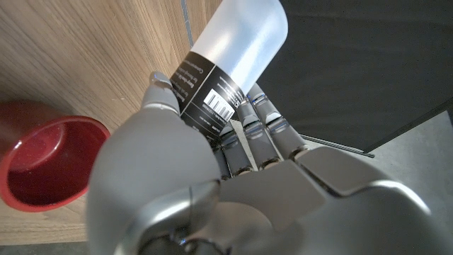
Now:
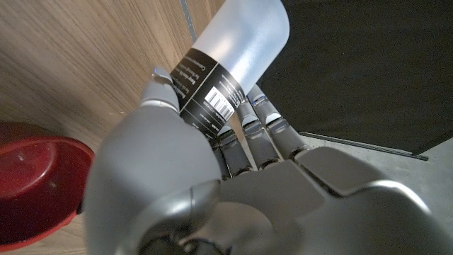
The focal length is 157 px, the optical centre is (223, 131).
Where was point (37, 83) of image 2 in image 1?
[53, 66]
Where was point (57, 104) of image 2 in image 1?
[69, 87]
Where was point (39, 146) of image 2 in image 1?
[51, 128]
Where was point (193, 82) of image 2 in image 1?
moved
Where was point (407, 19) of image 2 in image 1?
[366, 41]
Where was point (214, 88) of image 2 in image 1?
moved
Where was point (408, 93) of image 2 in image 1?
[363, 102]
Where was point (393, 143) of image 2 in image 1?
[351, 142]
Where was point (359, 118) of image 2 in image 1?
[326, 119]
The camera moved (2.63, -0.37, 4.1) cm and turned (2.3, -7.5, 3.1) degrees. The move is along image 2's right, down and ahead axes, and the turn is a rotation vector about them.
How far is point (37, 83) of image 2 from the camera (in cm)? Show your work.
Same point in image 1: (53, 66)
Lens distortion: small, but non-square pixels can throw off triangulation
Depth ≈ 17.3 cm
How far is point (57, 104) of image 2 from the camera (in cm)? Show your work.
Same point in image 1: (69, 87)
Lens distortion: small
Without the rotation = (69, 87) rotated by (-2.3, 7.5, -3.1) degrees = (104, 105)
Shift in x = 104 - 57 = 47 px
Pixels from centre = 104 - 223 = -119 px
Depth = (focal length × move right - pixels from centre × move ahead) / shift = (157 × 2.63 - (-119) × 4.1) / 47 = (412.91 - (-487.9)) / 47 = 900.81 / 47 = 19.2 cm
